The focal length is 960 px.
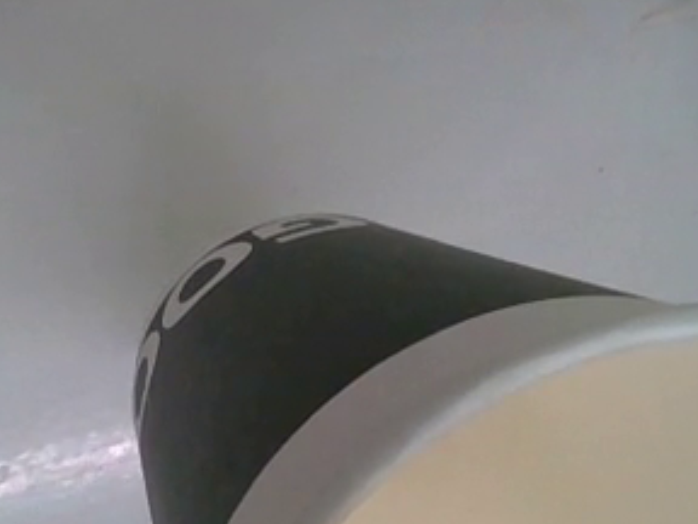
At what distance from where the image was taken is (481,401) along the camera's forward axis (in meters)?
0.075

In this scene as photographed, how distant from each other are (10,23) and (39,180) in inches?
1.34

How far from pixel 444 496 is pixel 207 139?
0.117m

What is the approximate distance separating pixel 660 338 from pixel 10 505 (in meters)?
0.185

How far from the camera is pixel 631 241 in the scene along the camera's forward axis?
27.1 cm

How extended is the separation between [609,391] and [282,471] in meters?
0.059

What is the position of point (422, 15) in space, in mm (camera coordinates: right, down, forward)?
(16, -57, 235)

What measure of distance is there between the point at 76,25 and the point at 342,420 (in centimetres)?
15.2

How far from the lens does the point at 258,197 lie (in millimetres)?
229

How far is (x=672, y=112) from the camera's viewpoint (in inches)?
10.49

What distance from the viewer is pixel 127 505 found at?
23.3 cm

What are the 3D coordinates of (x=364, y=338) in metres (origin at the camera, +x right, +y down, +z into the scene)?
(0.001, 0.008, 0.094)

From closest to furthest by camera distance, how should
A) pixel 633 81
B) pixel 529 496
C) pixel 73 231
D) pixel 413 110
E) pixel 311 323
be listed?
1. pixel 311 323
2. pixel 529 496
3. pixel 73 231
4. pixel 413 110
5. pixel 633 81

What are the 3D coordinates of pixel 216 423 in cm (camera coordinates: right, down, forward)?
(-1.4, 1.7, 10.2)

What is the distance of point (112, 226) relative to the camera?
0.714ft

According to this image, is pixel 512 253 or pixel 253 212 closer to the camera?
pixel 253 212

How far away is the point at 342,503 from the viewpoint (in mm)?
73

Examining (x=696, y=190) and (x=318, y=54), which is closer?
(x=318, y=54)

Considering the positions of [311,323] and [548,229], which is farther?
[548,229]

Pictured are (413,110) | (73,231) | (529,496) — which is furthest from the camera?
(413,110)

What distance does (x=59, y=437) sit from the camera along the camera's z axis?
0.223m

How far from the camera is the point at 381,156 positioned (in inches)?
9.41
